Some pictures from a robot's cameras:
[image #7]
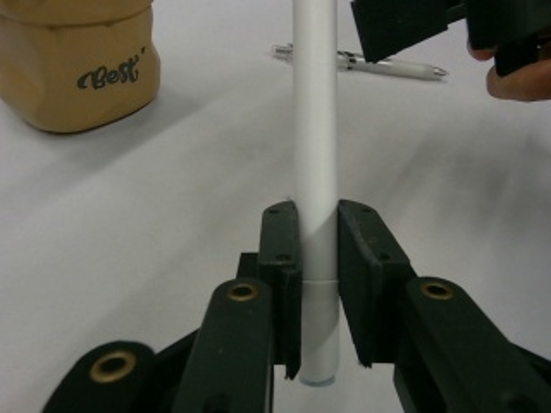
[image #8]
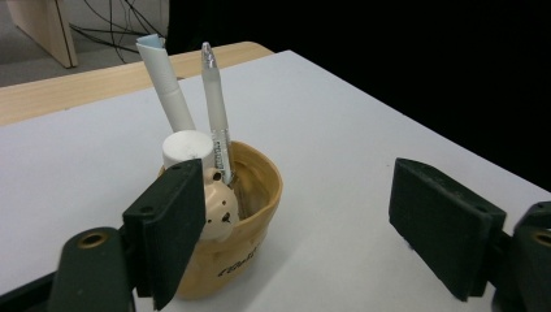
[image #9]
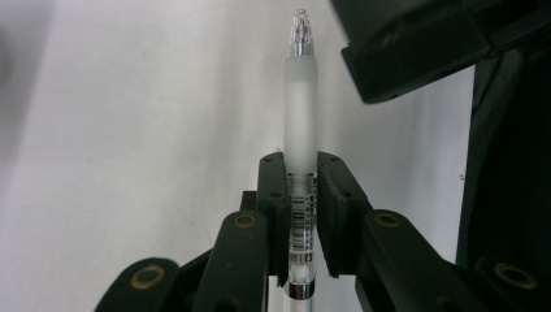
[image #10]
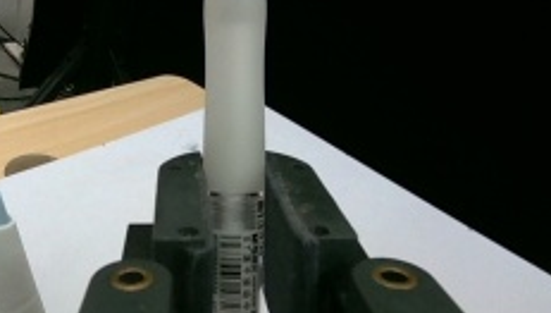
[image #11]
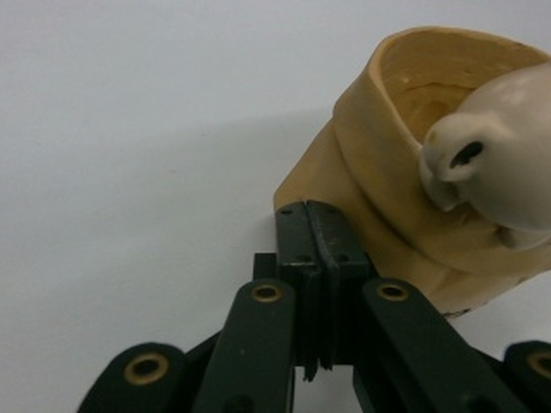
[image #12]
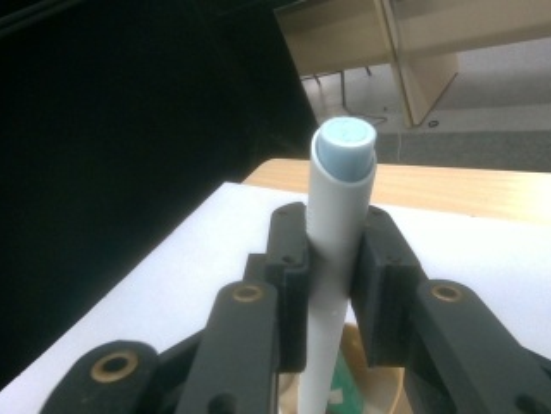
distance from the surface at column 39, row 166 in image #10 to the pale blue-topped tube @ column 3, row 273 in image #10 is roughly 0.293 meters
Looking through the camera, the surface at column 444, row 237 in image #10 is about 0.451 meters away.
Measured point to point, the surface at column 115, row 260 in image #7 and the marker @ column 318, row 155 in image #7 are 0.115 meters apart.
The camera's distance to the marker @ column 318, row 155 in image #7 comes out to 0.087 meters.
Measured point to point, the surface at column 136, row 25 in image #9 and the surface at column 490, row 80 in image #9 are 0.279 meters apart.
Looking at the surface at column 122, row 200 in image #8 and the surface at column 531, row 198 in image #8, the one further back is the surface at column 531, row 198 in image #8.
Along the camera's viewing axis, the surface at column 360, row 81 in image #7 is 0.292 meters out.
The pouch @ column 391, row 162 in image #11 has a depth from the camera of 0.081 meters.
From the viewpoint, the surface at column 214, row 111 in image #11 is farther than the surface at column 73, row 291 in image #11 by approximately 0.061 meters.
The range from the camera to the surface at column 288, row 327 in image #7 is 0.073 meters.
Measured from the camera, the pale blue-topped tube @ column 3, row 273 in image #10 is 0.118 meters away.
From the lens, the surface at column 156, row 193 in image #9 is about 0.142 meters away.
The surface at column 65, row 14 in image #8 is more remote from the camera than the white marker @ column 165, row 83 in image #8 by 1.225 meters.
